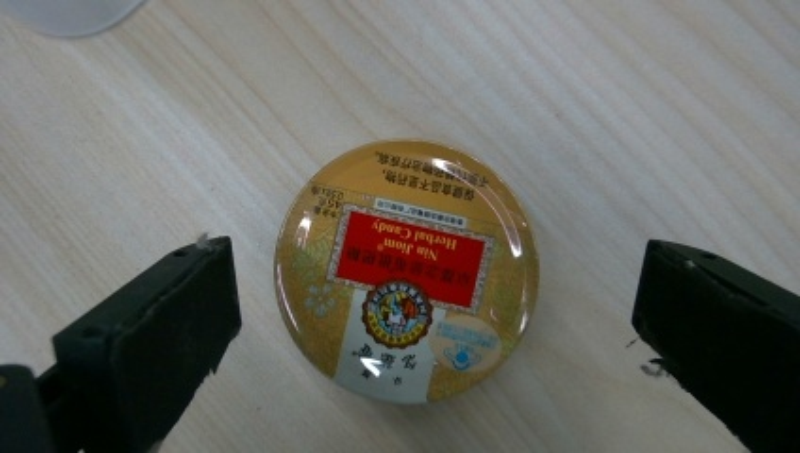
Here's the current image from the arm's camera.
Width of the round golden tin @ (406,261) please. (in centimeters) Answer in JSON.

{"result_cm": 7.2}

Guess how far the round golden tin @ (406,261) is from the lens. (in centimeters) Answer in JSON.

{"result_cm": 11.1}

